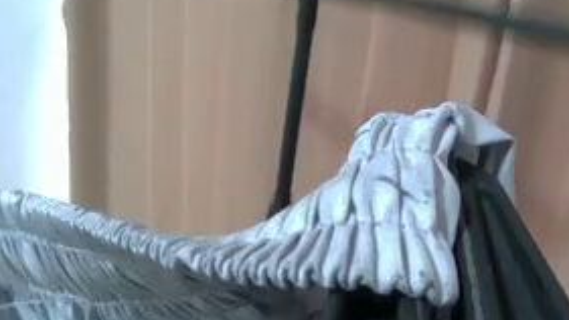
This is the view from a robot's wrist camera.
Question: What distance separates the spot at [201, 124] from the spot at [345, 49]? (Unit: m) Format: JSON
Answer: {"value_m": 0.37}

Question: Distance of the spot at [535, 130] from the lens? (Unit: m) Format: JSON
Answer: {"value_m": 0.78}

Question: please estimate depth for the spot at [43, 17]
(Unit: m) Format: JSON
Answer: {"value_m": 1.77}

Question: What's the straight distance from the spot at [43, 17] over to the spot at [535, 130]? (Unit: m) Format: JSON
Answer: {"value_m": 1.37}

